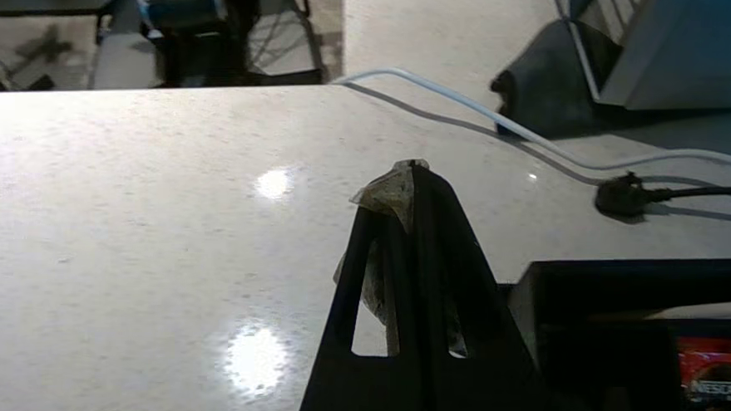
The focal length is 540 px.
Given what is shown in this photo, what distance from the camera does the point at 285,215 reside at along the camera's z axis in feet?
1.494

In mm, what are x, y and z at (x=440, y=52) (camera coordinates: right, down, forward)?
(77, -158, 556)

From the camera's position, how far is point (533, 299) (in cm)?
32.8

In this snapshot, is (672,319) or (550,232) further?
(550,232)

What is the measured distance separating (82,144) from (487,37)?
0.418m

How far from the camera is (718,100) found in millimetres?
467

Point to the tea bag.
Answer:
[395,194]

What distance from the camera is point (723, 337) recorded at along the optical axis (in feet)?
1.113

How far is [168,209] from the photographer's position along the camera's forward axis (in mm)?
458

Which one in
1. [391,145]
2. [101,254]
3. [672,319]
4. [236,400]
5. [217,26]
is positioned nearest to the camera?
[672,319]

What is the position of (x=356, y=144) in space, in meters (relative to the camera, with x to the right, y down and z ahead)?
(-0.009, -0.056, 0.493)

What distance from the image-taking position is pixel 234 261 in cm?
43.4

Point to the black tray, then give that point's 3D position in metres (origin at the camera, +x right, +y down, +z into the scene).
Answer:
[659,280], at (0.184, 0.047, 0.332)

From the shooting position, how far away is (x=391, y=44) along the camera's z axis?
565 millimetres

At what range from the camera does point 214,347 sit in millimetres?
399

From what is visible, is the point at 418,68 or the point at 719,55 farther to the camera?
the point at 418,68

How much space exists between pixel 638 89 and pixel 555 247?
0.505 feet

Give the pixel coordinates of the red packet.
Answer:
(727, 398)

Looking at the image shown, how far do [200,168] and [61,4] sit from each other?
169.6 cm

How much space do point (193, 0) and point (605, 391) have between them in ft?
3.752
